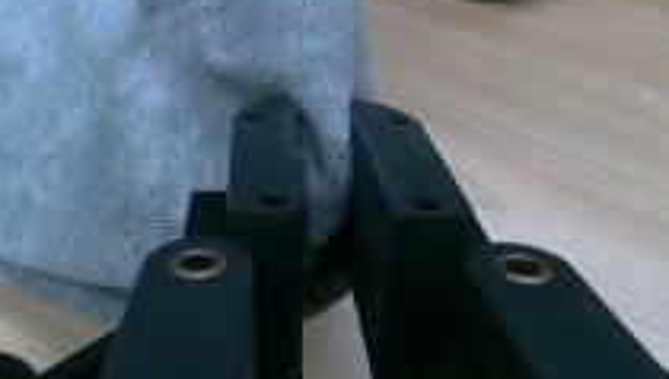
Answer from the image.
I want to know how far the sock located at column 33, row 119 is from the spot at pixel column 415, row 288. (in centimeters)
10.0 cm
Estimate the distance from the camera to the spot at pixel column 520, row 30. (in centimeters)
19.1 cm
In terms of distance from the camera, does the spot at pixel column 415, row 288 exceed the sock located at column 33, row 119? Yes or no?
no
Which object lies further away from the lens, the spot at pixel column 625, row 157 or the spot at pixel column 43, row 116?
the spot at pixel column 625, row 157
